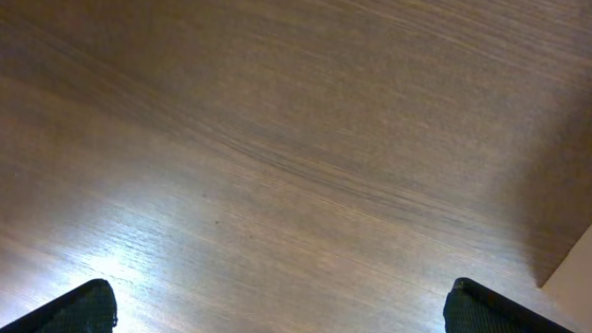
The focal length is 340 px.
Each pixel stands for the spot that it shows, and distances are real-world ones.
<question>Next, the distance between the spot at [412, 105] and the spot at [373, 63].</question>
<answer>5.4 cm</answer>
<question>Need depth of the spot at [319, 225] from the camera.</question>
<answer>36.3 cm</answer>
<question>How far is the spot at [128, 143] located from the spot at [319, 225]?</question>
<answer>23.0 cm</answer>
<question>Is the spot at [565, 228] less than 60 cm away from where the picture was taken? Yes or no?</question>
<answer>yes</answer>
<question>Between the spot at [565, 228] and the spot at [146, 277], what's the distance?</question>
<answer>45.0 cm</answer>
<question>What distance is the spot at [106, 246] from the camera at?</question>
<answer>40.5 cm</answer>
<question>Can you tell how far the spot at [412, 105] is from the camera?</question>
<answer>33.1 cm</answer>
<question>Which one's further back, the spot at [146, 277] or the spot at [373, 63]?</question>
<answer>the spot at [146, 277]</answer>
